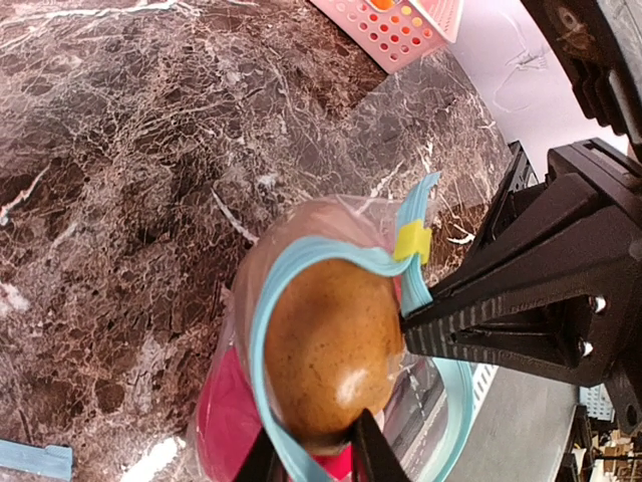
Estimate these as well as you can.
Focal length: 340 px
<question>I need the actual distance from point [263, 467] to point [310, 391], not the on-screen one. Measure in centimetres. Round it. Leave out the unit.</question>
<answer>2</answer>
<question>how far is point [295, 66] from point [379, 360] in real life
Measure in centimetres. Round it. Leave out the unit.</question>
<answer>24</answer>
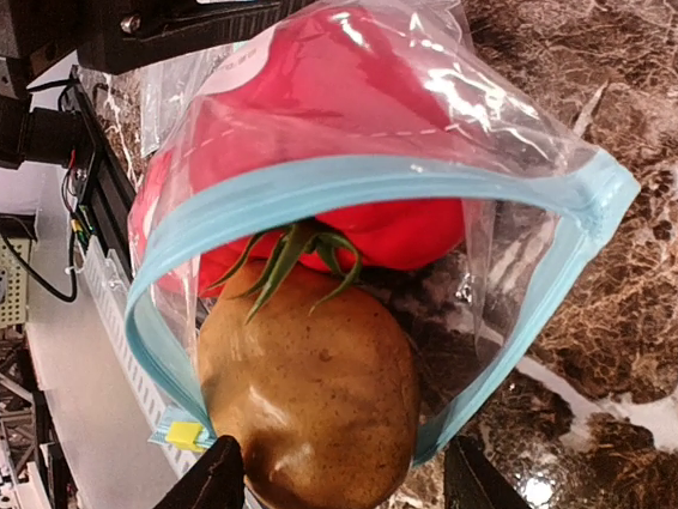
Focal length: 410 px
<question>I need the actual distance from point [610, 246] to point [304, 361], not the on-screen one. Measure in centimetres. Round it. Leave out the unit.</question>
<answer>9</answer>
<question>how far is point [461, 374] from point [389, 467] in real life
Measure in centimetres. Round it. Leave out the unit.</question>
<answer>5</answer>
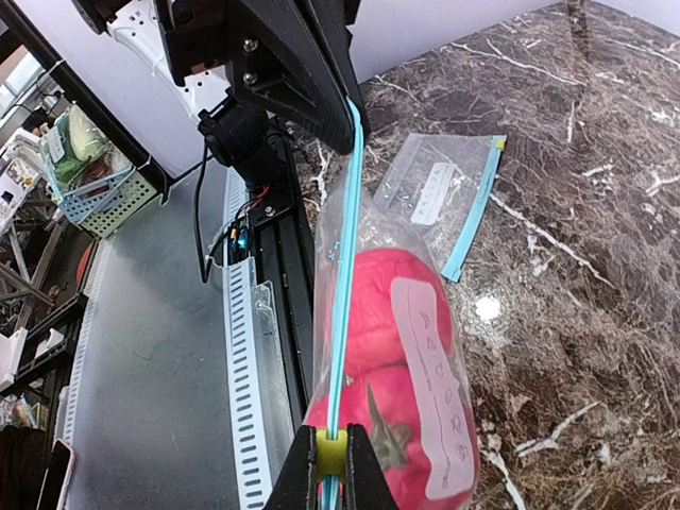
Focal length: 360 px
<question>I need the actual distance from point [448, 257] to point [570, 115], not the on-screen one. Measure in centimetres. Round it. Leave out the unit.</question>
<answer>25</answer>
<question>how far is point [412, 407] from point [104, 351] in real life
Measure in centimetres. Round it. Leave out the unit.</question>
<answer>55</answer>
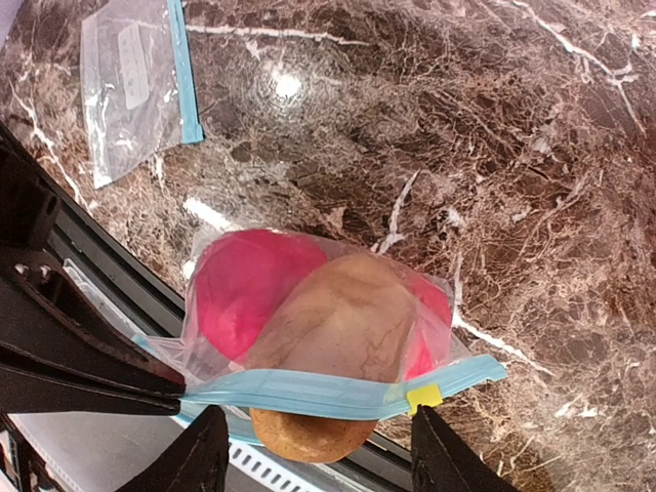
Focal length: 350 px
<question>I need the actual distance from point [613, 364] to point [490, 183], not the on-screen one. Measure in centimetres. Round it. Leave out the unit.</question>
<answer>18</answer>
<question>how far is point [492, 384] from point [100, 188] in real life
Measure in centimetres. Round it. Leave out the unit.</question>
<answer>37</answer>
